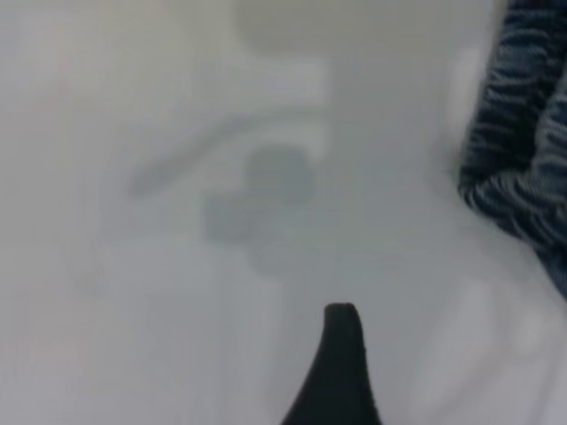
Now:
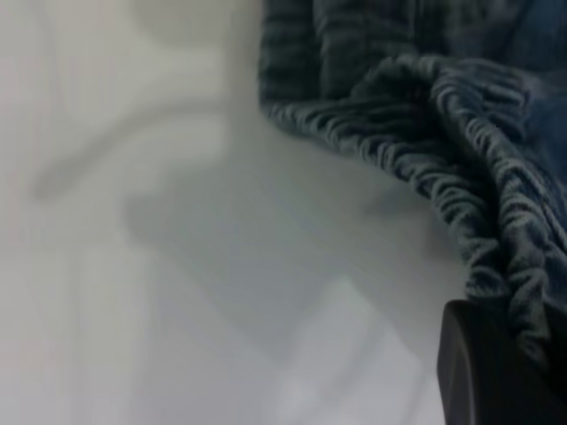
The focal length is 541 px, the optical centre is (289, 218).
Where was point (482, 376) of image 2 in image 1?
on the gripper
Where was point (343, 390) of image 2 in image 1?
out of view
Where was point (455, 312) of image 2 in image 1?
on the gripper
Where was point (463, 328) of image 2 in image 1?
on the gripper
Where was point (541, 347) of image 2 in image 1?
on the gripper
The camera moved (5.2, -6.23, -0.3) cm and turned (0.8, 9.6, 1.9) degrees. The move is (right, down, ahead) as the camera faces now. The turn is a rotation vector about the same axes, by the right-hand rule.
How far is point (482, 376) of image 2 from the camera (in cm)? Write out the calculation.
In image 1: it moves with the camera, so can't triangulate
Depth by eye ≈ 9.5 cm
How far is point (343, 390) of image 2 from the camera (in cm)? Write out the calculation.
In image 1: out of view, so can't triangulate
Depth by eye ≈ 21.6 cm
